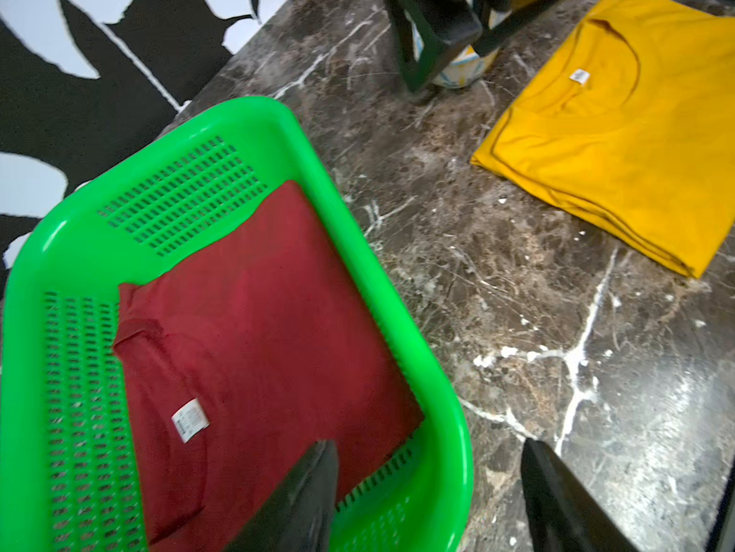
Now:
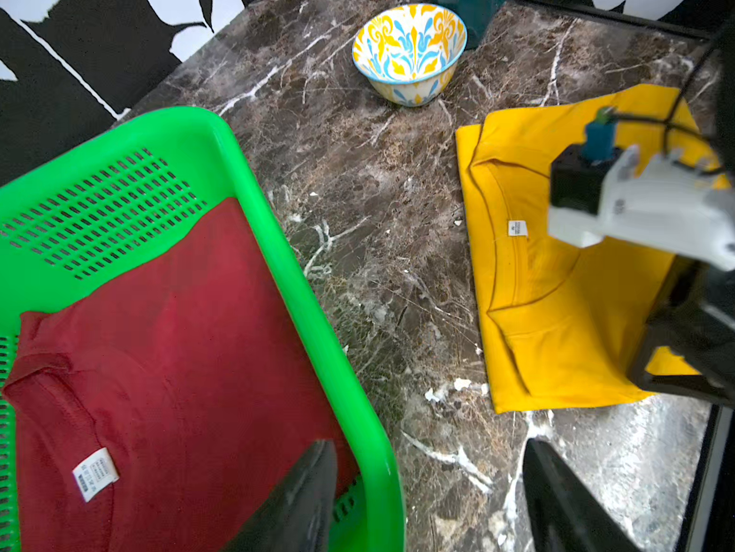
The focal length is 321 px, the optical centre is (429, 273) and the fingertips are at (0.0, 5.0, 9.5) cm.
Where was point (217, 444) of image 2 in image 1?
[290, 399]
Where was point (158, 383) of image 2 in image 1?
[237, 345]
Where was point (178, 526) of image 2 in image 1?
[260, 467]
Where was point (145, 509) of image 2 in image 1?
[233, 451]
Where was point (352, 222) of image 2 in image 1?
[400, 202]
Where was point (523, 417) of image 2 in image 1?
[568, 383]
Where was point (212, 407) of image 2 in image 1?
[284, 368]
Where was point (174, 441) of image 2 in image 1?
[253, 396]
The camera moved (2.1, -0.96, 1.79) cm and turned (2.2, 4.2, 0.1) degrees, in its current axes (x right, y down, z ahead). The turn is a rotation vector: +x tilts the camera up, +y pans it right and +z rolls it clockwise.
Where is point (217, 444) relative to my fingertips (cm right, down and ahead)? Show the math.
Match in image 1: (290, 399)
Lens distortion: small
Corrected for the turn = (290, 399) rotated by (-2.2, -4.2, -0.1) degrees = (259, 419)
Parallax in x = 259 - 217 = 42 px
Pixels from centre = 259 - 429 = -170 px
Depth = (focal length × move right - pixels from centre × move ahead) / parallax = (321 × 2.1 - (-170) × 1.79) / 42 = (674.1 - (-304.3)) / 42 = 978.4 / 42 = 23.3 cm
Right of the camera ≈ -15.4 cm
Down from the camera ≈ 11.6 cm
From the fingertips = (right, down, depth) - fingertips = (-15.4, 11.6, 23.3) - (0.0, 5.0, 9.5) = (-15.4, 6.6, 13.8) cm
Between the fingers? no
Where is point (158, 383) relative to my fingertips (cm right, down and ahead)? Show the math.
Match in image 1: (237, 345)
Lens distortion: small
Corrected for the turn = (237, 345) rotated by (-2.2, -4.2, -0.1) degrees = (202, 362)
Parallax in x = 202 - 158 = 44 px
Pixels from centre = 202 - 429 = -227 px
Depth = (focal length × move right - pixels from centre × move ahead) / parallax = (321 × 2.1 - (-227) × 1.79) / 44 = (674.1 - (-406.33)) / 44 = 1080.43 / 44 = 24.6 cm
Right of the camera ≈ -20.8 cm
Down from the camera ≈ 7.9 cm
From the fingertips = (right, down, depth) - fingertips = (-20.8, 7.9, 24.6) - (0.0, 5.0, 9.5) = (-20.8, 2.9, 15.1) cm
Between the fingers? no
